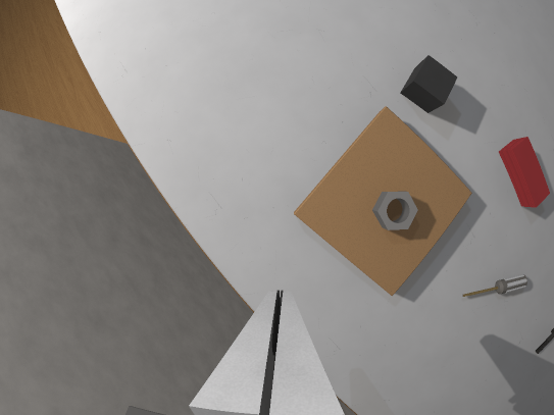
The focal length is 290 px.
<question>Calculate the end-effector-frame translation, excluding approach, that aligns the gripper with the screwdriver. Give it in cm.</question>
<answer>24.3 cm to the right; 10.0 cm down</answer>
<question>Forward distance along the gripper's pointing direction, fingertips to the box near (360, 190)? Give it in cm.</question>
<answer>12.9 cm</answer>
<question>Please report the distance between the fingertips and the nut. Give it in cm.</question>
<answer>15.2 cm</answer>
